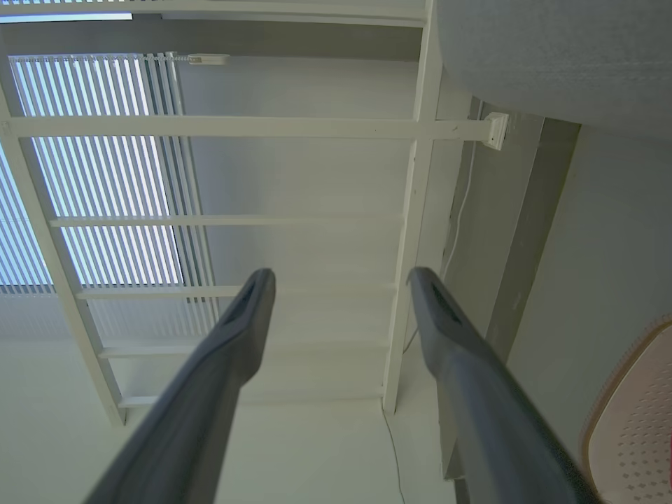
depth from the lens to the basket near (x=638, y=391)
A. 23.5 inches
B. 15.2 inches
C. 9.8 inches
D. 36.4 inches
B.
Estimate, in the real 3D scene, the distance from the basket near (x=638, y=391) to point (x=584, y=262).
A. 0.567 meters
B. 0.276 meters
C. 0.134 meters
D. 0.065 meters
B.
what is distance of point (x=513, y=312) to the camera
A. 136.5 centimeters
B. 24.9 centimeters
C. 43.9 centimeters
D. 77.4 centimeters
D.
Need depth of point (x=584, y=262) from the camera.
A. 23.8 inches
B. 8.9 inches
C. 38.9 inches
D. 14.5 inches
A.
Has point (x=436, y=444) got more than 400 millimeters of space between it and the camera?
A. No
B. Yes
B.
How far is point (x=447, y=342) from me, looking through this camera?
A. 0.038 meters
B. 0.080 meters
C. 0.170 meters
B.
